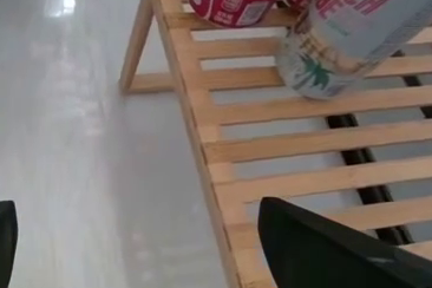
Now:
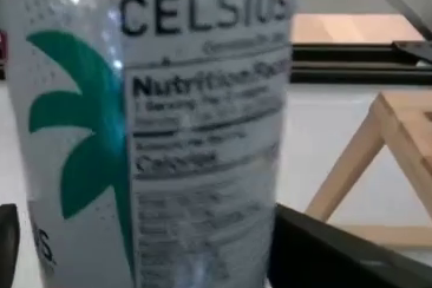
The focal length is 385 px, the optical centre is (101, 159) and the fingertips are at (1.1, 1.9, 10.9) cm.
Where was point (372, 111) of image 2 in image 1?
out of view
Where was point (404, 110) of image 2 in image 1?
out of view
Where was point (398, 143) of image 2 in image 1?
[156, 4]
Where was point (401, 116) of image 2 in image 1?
out of view
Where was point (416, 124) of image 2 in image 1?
out of view
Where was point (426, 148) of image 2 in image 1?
[167, 6]
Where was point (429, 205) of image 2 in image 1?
[166, 53]
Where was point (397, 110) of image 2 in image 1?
out of view
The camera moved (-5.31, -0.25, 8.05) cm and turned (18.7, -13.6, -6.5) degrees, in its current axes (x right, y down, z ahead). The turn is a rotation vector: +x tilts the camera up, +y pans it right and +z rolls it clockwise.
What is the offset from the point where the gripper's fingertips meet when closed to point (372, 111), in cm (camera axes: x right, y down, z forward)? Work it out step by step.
Match in image 1: out of view, so can't triangulate
Depth by eye ≈ 25.3 cm
Right of the camera ≈ 18.1 cm
Down from the camera ≈ -3.2 cm
Offset = (right, down, depth) − fingertips = (18.1, -3.2, 25.3) − (1.1, 1.9, 10.9) = (17.0, -5.1, 14.4) cm
Is that point where the fingertips would close? no
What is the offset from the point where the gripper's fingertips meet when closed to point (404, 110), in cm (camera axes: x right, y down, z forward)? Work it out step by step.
Match in image 1: out of view, so can't triangulate
Depth by eye ≈ 23.3 cm
Right of the camera ≈ 18.6 cm
Down from the camera ≈ -3.0 cm
Offset = (right, down, depth) − fingertips = (18.6, -3.0, 23.3) − (1.1, 1.9, 10.9) = (17.5, -4.9, 12.4) cm
Is that point where the fingertips would close? no
